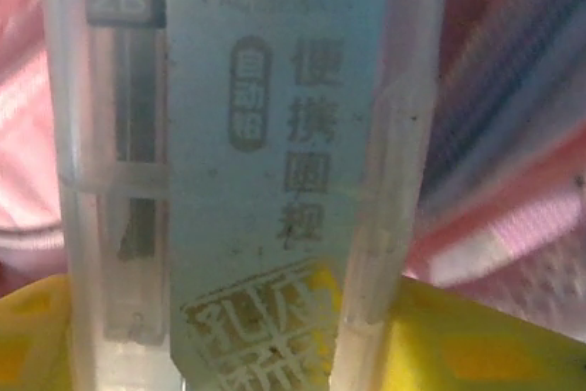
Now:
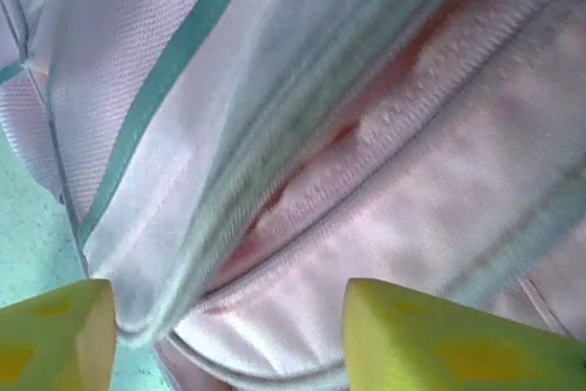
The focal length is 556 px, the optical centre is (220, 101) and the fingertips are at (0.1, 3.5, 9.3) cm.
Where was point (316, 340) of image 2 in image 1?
[52, 196]
